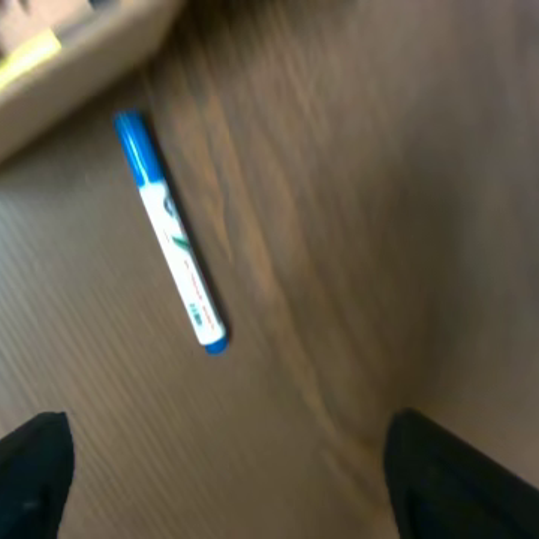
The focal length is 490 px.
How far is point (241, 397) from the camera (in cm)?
29.9
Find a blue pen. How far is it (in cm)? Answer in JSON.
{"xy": [131, 128], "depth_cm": 25.0}
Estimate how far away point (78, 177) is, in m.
0.26
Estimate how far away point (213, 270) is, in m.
0.28
